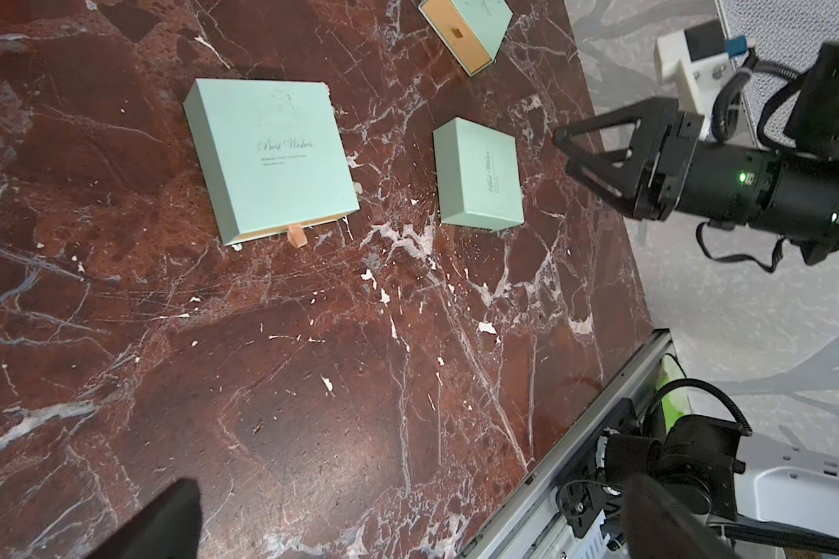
Is the mint jewelry box @ (x=474, y=152) still farther away than 30 centimetres along the line the tool tip is pointing?

yes

gripper to the mint jewelry box @ (x=474, y=152): go left or go right?

right

